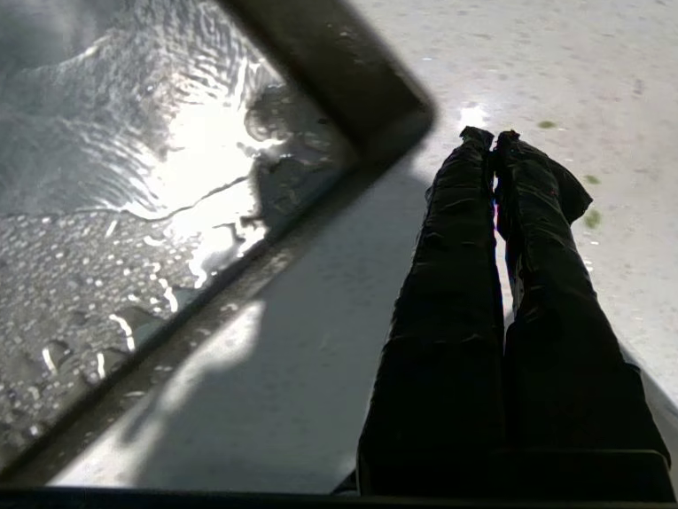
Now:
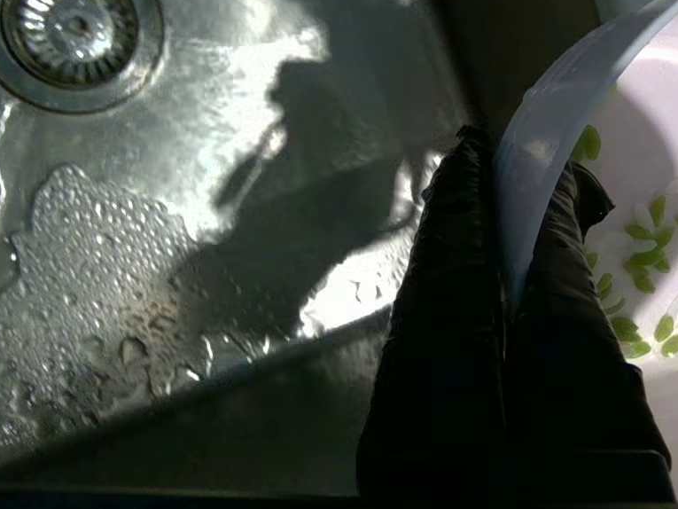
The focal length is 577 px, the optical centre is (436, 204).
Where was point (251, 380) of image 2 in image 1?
[164, 338]
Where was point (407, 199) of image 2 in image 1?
hidden
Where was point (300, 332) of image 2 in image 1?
[198, 283]
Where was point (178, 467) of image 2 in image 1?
hidden
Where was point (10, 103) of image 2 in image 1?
out of view
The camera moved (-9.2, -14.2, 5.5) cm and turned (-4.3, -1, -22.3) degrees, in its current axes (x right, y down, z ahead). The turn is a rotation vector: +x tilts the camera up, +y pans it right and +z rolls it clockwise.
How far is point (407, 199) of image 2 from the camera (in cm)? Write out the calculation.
Match in image 1: hidden, so can't triangulate
Depth by eye ≈ 42.8 cm
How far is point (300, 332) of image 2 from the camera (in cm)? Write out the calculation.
Match in image 1: (198, 283)
Lens distortion: small
Without the rotation = (198, 283) rotated by (4.3, 1, 22.3) degrees = (206, 147)
Shift in y = 147 - 332 = -185 px
Pixels from centre = 147 - 204 = -57 px
Depth = (focal length × move down - pixels from centre × move ahead) / shift = (577 × (-14.2) - (-57) × 5.5) / (-185) = (-8193.4 - (-313.5)) / (-185) = -7879.9 / (-185) = 42.6 cm
